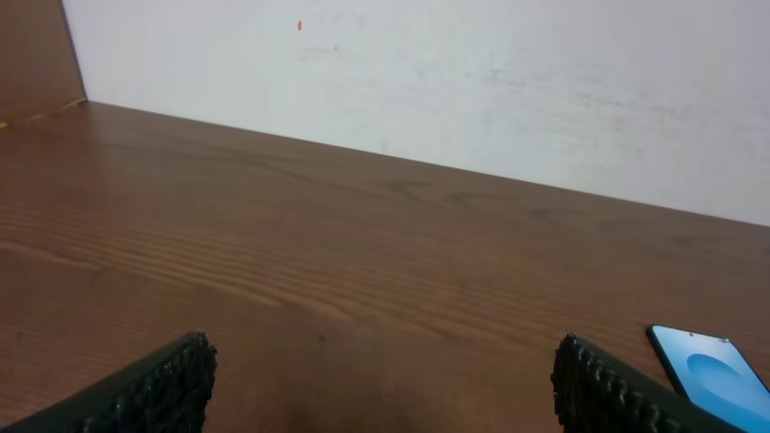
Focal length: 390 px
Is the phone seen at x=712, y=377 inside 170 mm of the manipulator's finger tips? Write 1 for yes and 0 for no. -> 0
